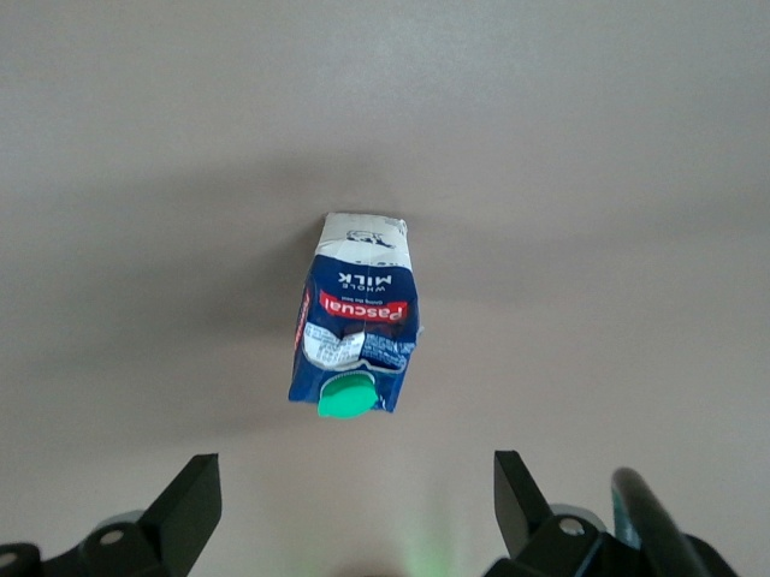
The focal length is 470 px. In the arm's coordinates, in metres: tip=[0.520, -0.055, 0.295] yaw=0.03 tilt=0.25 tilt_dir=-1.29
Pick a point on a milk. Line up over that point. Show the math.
Milk: pixel (354, 327)
Where the gripper would land: (354, 335)
Gap right in the image ~ 0.000 m
Gap up in the image ~ 0.001 m
Image right, in the arm's axes = (cos(yaw), sin(yaw)) = (cos(0.03), sin(0.03)) = (1.000, 0.030)
Image up, in the arm's axes = (-sin(yaw), cos(yaw)) = (-0.030, 1.000)
Move = gap right * image right + gap up * image up = 0.000 * (1.000, 0.030) + 0.001 * (-0.030, 1.000) = (0.000, 0.001) m
Goal = tip + move = (0.520, -0.055) + (0.000, 0.001) = (0.520, -0.054) m
Distance to move = sqrt(0.000**2 + 0.001**2) = 0.001 m
Lined up to begin with (within 0.02 m)? 0.001 < 0.02, so yes
